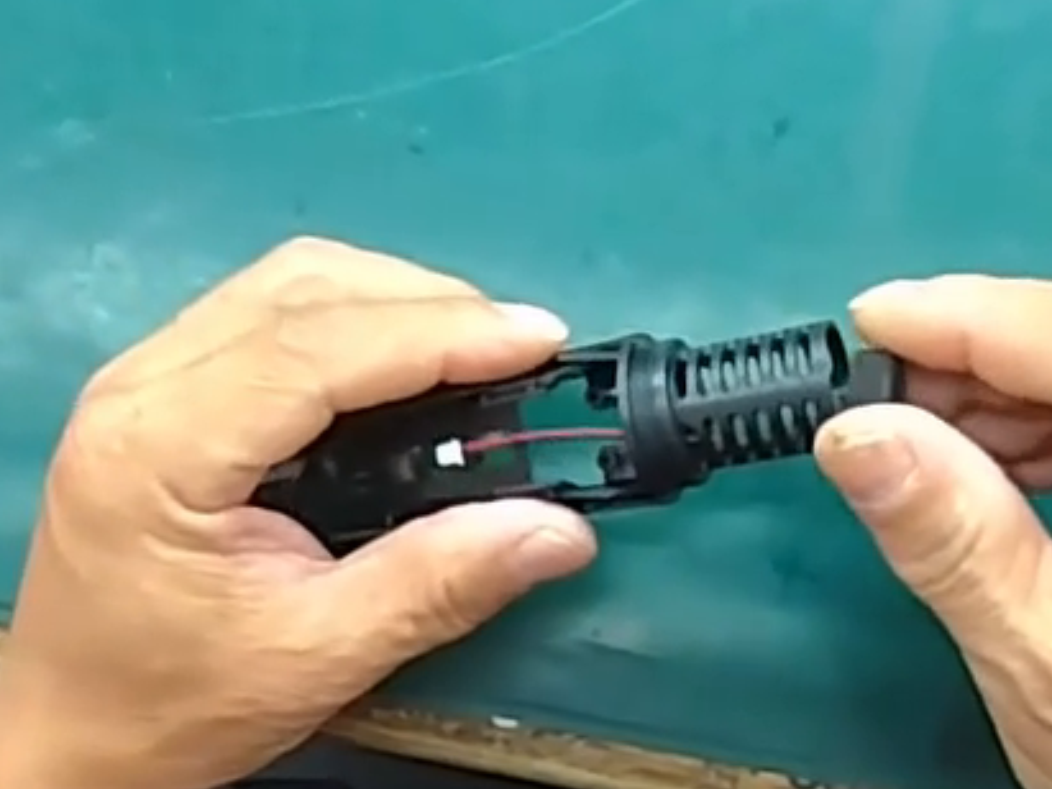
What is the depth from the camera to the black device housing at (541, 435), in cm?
29.0
